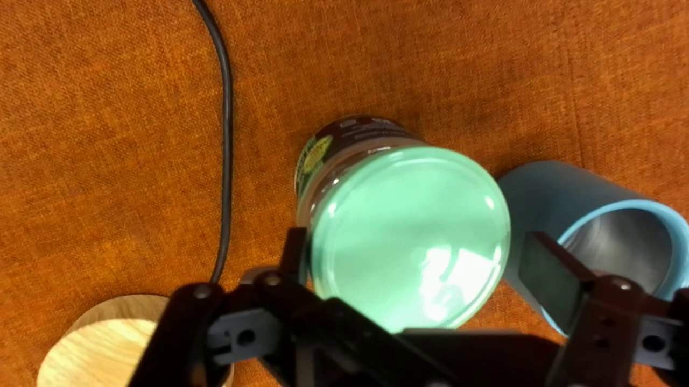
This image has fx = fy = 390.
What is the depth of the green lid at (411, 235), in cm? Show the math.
Actual size ≈ 7.6 cm
Edge pixels: (328, 194), (498, 279)
Size in the image = sqrt((498 - 328)^2 + (279 - 194)^2) = 190 px
Distance from the camera = focal length * actual size / size in the image = 390 * 7.6 / 190 = 15.6 cm
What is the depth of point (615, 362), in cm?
7.9
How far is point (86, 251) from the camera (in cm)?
26.7
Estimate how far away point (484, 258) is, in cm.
15.4
